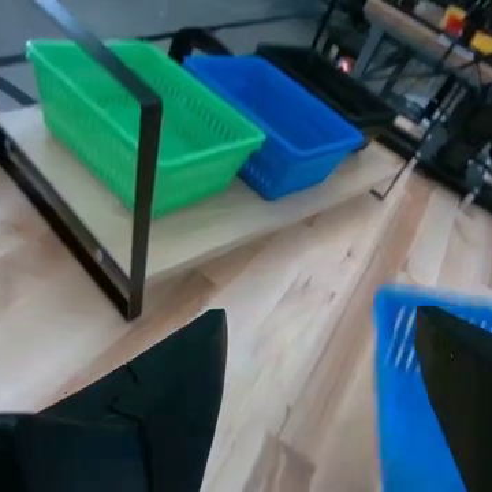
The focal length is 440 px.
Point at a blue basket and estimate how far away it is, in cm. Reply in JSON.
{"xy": [249, 82], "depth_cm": 48.3}
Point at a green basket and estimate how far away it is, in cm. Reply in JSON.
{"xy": [209, 137], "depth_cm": 39.5}
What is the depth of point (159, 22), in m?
2.804
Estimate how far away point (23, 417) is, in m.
0.036
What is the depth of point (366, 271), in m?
0.476
